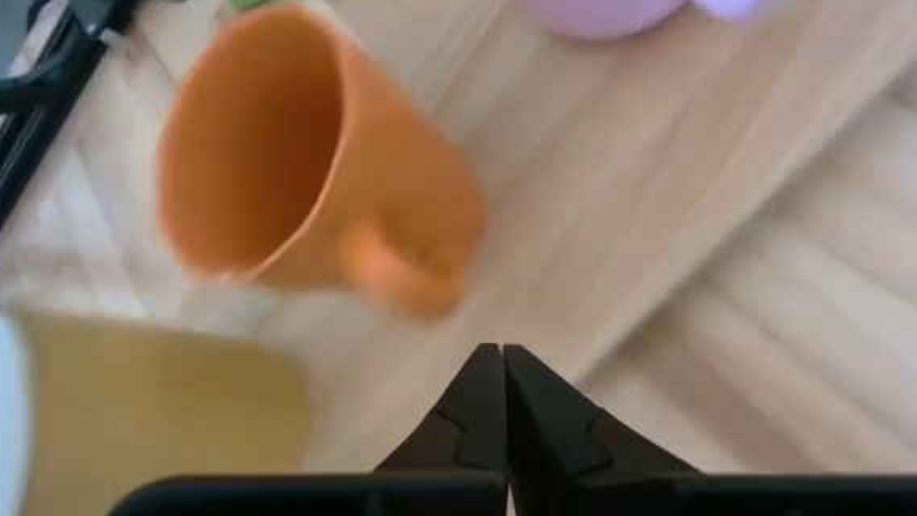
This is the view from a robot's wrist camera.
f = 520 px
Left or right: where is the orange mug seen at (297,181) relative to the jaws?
left
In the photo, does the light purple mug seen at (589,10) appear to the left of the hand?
no
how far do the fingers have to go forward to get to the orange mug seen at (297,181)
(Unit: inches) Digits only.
4.5
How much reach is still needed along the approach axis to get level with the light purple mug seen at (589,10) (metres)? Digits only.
0.122
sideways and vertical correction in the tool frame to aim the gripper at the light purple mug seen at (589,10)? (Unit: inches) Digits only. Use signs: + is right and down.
(1.5, -3.2)
